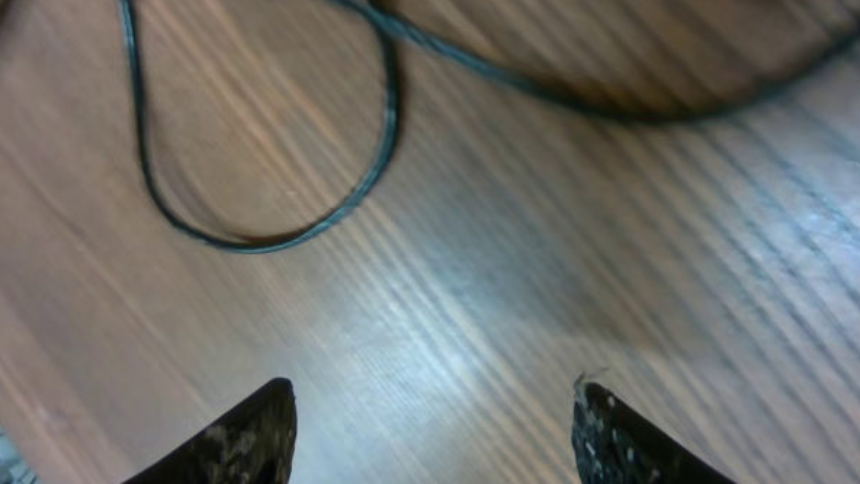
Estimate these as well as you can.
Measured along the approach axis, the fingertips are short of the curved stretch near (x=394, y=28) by 9.3 cm.
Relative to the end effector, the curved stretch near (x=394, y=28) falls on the left.
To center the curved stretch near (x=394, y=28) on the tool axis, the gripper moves 1.4 cm left and 6.6 cm up.
